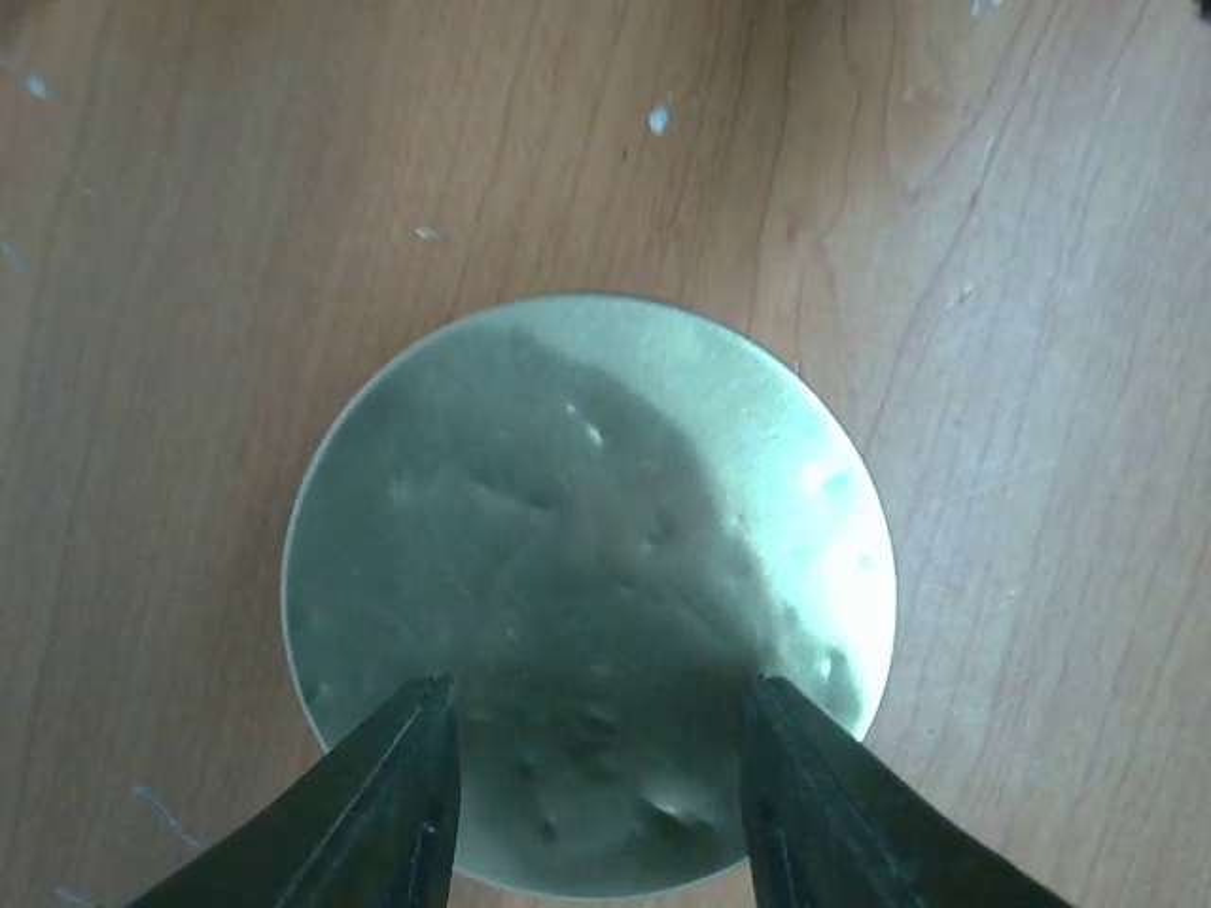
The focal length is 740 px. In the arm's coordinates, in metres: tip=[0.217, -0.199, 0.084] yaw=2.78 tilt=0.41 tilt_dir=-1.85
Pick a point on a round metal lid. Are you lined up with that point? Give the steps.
Round metal lid: at (581, 506)
Going straight down, the gripper lands at: (604, 716)
Error right in the image: about -0.003 m
Error up in the image: about 0.028 m
Image right, in the arm's axes = (cos(yaw), sin(yaw)) = (cos(2.78), sin(2.78)) = (-0.935, 0.354)
Image up, in the arm's axes = (-sin(yaw), cos(yaw)) = (-0.354, -0.935)
Move = error right * image right + error up * image up = -0.003 * (-0.935, 0.354) + 0.028 * (-0.354, -0.935) = (-0.007, -0.027) m
Target = tip + move = (0.217, -0.199) + (-0.007, -0.027) = (0.210, -0.226) m
Distance to move = sqrt((-0.007)^2 + (-0.027)^2) = 0.028 m
Lined up (within 0.02 m)? 0.028 >= 0.02, so no
